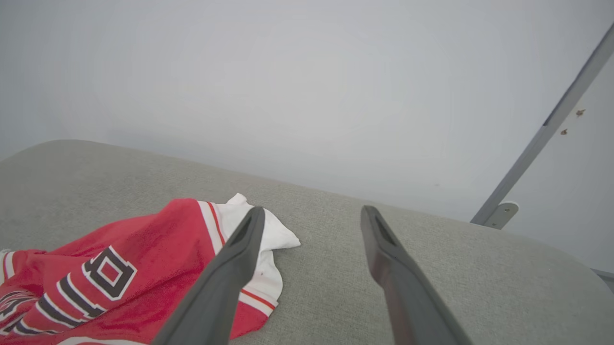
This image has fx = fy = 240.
Query: Tell me how far into the scene the garment at (125, 278) sits, measured from the camera. (in centimetres) Answer in JSON.
Result: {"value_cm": 18.3}
Query: Pixel (279, 73) — depth? (in centimetres) Answer in JSON.
Result: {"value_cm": 42.5}
Query: Distance from the garment at (125, 278) to pixel (252, 296)? (in centimetres) Answer in JSON.
Result: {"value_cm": 11.1}
